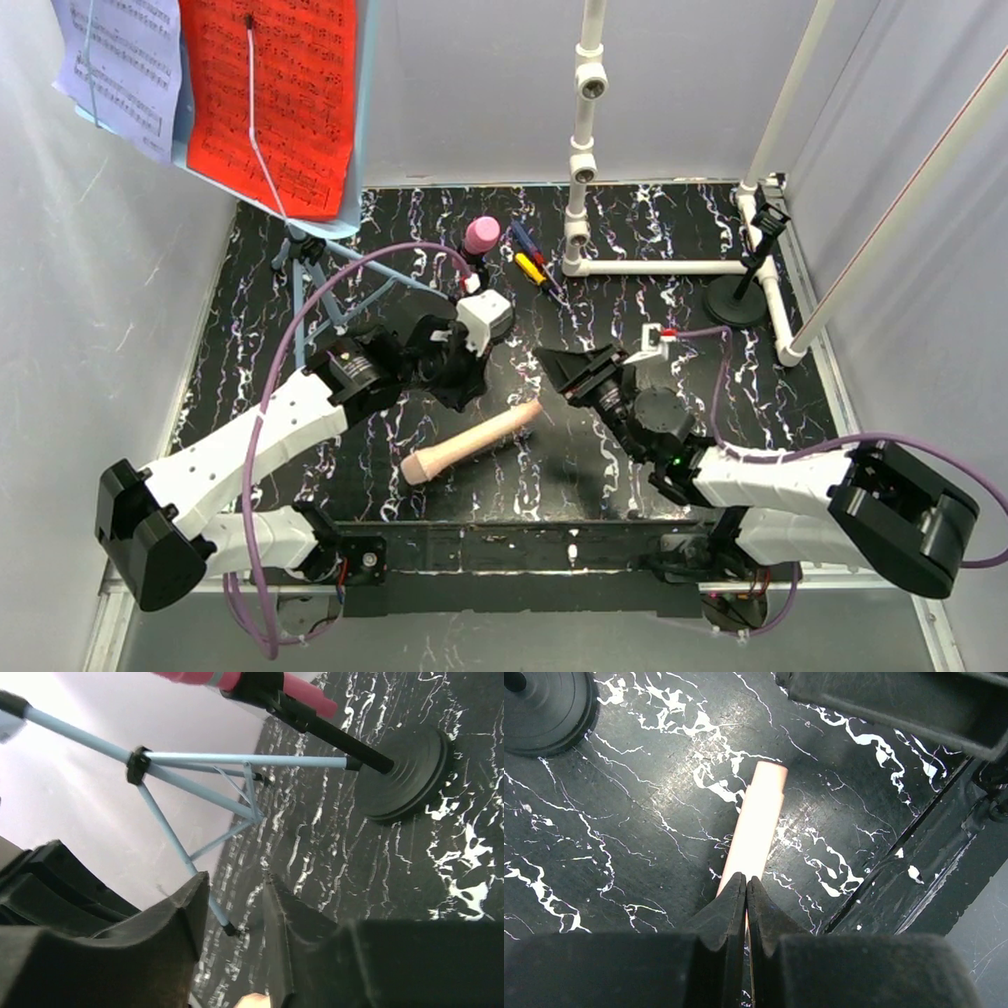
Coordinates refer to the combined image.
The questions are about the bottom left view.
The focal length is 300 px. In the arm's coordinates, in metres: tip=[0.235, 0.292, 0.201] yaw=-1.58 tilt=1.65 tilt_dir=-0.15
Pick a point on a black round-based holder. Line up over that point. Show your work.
Black round-based holder: pixel (403, 777)
Spot straight below the gripper: (466, 965)
Gap right in the image ≈ 0.049 m (as if seen from straight overhead; perspective puts the point's pixel left of the landing spot)
Gap up in the image ≈ 0.168 m
Image right, in the arm's axes = (cos(yaw), sin(yaw)) = (cos(-1.58), sin(-1.58)) = (-0.009, -1.000)
Image up, in the arm's axes = (-sin(yaw), cos(yaw)) = (1.000, -0.009)
Move = gap right * image right + gap up * image up = 0.049 * (-0.009, -1.000) + 0.168 * (1.000, -0.009) = (0.168, -0.051) m
Goal = tip + move = (0.235, 0.292) + (0.168, -0.051) = (0.403, 0.241) m
Length of the move = sqrt(0.168^2 + (-0.051)^2) = 0.176 m
Lined up to begin with (within 0.02 m)? 0.176 >= 0.02, so no
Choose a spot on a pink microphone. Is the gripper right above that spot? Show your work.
Pink microphone: pixel (303, 687)
Spot straight below the gripper: (466, 965)
Gap right in the image ≈ 0.059 m (as if seen from straight overhead; perspective puts the point's pixel left of the landing spot)
Gap up in the image ≈ 0.227 m
Image right, in the arm's axes = (cos(yaw), sin(yaw)) = (cos(-1.58), sin(-1.58)) = (-0.009, -1.000)
Image up, in the arm's axes = (-sin(yaw), cos(yaw)) = (1.000, -0.009)
Move = gap right * image right + gap up * image up = 0.059 * (-0.009, -1.000) + 0.227 * (1.000, -0.009) = (0.226, -0.061) m
Goal = tip + move = (0.235, 0.292) + (0.226, -0.061) = (0.461, 0.231) m
Length of the move = sqrt(0.226^2 + (-0.061)^2) = 0.234 m
Lined up (within 0.02 m)? 0.234 >= 0.02, so no
